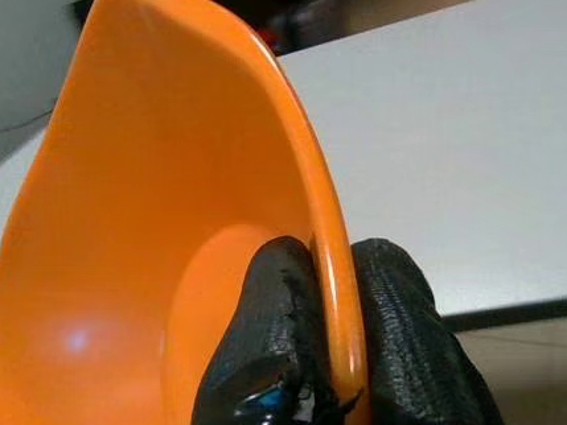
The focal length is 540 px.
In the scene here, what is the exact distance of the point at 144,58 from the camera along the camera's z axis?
0.127 meters

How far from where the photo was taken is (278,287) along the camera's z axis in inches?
2.76

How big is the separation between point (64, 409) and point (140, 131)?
0.104 metres

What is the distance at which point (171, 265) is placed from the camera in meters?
0.177

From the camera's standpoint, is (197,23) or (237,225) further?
(237,225)

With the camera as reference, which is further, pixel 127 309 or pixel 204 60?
pixel 127 309

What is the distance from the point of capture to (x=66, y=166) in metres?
0.168

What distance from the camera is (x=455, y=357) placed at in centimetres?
6.4

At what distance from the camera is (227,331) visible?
0.226 ft

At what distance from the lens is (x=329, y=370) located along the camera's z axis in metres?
0.064

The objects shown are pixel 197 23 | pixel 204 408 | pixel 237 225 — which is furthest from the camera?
pixel 237 225

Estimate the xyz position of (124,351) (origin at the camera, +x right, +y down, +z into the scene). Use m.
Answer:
(-0.055, 0.049, 0.187)

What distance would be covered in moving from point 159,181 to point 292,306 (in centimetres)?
10.4

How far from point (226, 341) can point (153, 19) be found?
0.074 m

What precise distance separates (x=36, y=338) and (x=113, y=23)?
0.402 ft

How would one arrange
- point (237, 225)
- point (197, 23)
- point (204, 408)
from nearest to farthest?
point (204, 408) < point (197, 23) < point (237, 225)

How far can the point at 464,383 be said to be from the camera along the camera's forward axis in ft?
0.200

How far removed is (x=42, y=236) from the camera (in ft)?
0.602

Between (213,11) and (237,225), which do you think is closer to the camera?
(213,11)

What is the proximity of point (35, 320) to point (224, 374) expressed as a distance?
0.510 feet

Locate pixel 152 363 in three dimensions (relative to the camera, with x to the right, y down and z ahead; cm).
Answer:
(-4.5, 5.2, 18.4)

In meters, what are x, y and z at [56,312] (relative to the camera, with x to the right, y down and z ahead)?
(-0.081, 0.036, 0.192)
